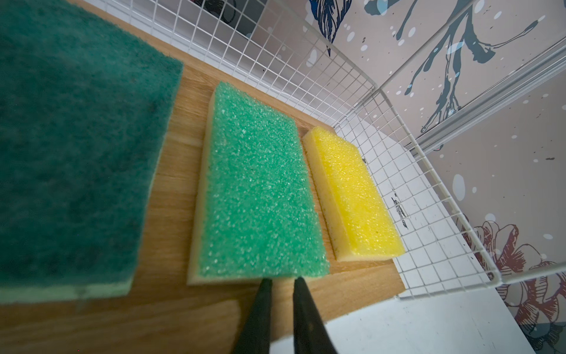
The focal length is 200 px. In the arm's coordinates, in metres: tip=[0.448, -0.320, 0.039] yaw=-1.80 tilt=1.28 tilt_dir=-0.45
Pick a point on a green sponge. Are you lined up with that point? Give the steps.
Green sponge: at (256, 230)
Where the gripper would land, going straight down: (280, 287)
Gap right in the image ~ -0.020 m
Gap up in the image ~ 0.018 m
Image right, in the arm's axes = (cos(yaw), sin(yaw)) = (cos(-1.80), sin(-1.80)) = (-0.227, -0.974)
Image up, in the arm's axes = (-sin(yaw), cos(yaw)) = (0.974, -0.227)
Move = gap right * image right + gap up * image up = -0.020 * (-0.227, -0.974) + 0.018 * (0.974, -0.227) = (0.022, 0.015) m
Target = tip + move = (0.448, -0.320) + (0.022, 0.015) = (0.470, -0.305) m
Distance to move = sqrt(0.022**2 + 0.015**2) = 0.027 m
Lined up (within 0.02 m)? 0.027 >= 0.02, so no
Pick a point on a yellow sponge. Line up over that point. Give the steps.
Yellow sponge: at (364, 236)
Where the gripper would land, going straight down: (280, 287)
Gap right in the image ~ 0.066 m
Gap up in the image ~ 0.038 m
Image right, in the arm's axes = (cos(yaw), sin(yaw)) = (cos(-1.80), sin(-1.80)) = (-0.227, -0.974)
Image up, in the arm's axes = (-sin(yaw), cos(yaw)) = (0.974, -0.227)
Move = gap right * image right + gap up * image up = 0.066 * (-0.227, -0.974) + 0.038 * (0.974, -0.227) = (0.022, -0.073) m
Target = tip + move = (0.448, -0.320) + (0.022, -0.073) = (0.470, -0.393) m
Distance to move = sqrt(0.022**2 + (-0.073)**2) = 0.076 m
Already lined up (within 0.02 m)? 0.076 >= 0.02, so no
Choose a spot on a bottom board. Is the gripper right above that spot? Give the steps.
Bottom board: at (175, 317)
Where the gripper would land, going straight down: (280, 287)
Gap right in the image ~ -0.040 m
Gap up in the image ~ -0.012 m
Image right, in the arm's axes = (cos(yaw), sin(yaw)) = (cos(-1.80), sin(-1.80)) = (-0.227, -0.974)
Image up, in the arm's axes = (-sin(yaw), cos(yaw)) = (0.974, -0.227)
Move = gap right * image right + gap up * image up = -0.040 * (-0.227, -0.974) + (-0.012) * (0.974, -0.227) = (-0.003, 0.042) m
Target = tip + move = (0.448, -0.320) + (-0.003, 0.042) = (0.445, -0.278) m
Distance to move = sqrt((-0.003)**2 + 0.042**2) = 0.042 m
Lined up (within 0.02 m)? 0.042 >= 0.02, so no
